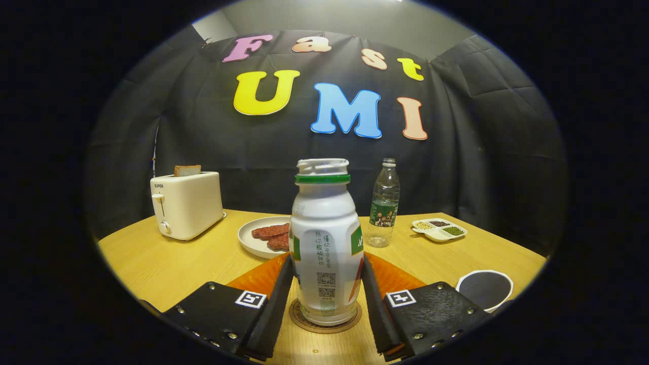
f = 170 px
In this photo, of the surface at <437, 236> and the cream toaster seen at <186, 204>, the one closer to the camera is the cream toaster seen at <186, 204>.
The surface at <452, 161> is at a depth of 72.5 cm.
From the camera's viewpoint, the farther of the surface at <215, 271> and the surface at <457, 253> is the surface at <457, 253>.
